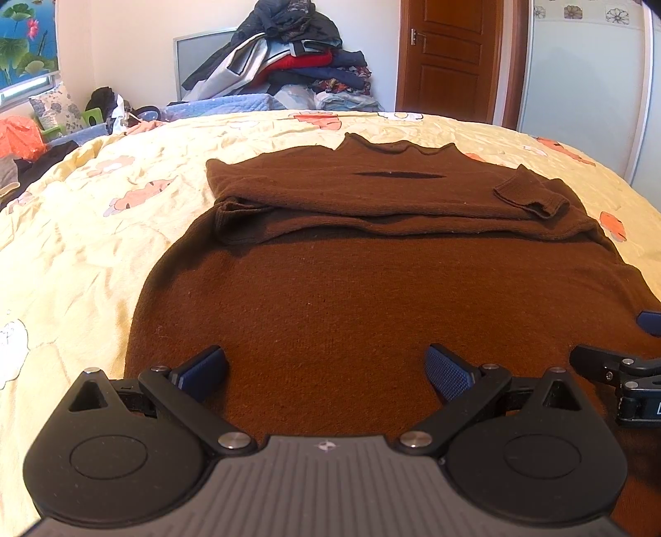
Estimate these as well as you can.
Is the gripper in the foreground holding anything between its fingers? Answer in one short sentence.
No, the gripper's fingers are open with nothing held between them.

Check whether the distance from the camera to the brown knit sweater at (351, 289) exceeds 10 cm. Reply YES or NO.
YES.

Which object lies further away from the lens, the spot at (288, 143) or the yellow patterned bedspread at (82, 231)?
The spot at (288, 143) is the more distant one.

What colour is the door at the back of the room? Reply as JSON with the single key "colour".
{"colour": "brown"}

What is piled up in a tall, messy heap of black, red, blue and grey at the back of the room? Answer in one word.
Clothes

